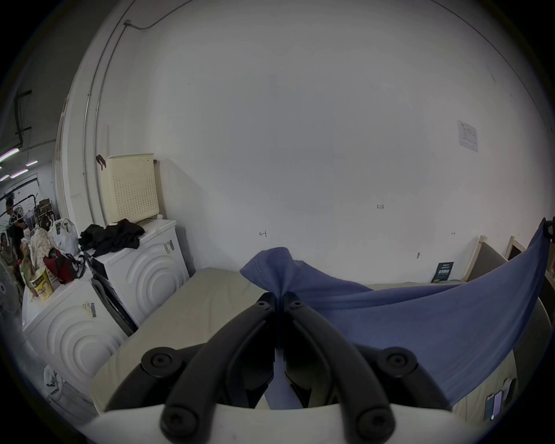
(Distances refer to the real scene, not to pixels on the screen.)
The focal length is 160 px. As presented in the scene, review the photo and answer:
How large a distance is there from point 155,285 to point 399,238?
1492 mm

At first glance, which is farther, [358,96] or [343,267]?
[343,267]

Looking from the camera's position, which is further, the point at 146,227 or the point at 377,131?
the point at 146,227

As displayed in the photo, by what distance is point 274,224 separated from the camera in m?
0.942

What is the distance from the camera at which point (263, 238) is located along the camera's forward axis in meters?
0.990

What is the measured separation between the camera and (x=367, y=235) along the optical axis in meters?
0.823

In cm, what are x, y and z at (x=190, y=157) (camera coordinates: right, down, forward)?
(-57.8, -43.0, 93.8)

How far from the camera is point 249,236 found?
39.75 inches

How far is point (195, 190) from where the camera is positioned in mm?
1006

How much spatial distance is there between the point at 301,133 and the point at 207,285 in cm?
100.5

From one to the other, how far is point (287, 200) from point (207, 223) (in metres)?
0.580

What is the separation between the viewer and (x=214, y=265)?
3.862 ft

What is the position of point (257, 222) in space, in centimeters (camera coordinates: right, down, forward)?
(-11.6, -0.4, 96.5)

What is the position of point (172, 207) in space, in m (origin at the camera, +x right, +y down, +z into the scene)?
(-0.818, -0.122, 1.113)

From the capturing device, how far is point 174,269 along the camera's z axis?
0.977 m

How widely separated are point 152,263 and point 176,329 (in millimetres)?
440

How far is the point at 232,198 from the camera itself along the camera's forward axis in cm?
95.6

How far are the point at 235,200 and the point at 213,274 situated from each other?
51.2cm

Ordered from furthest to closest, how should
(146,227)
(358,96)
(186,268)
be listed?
(186,268) > (146,227) > (358,96)

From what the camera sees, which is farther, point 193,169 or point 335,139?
point 193,169

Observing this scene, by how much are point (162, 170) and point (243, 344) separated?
4.572ft

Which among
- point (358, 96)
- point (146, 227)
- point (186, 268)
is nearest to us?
point (358, 96)

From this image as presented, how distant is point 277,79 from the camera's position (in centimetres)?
66.5
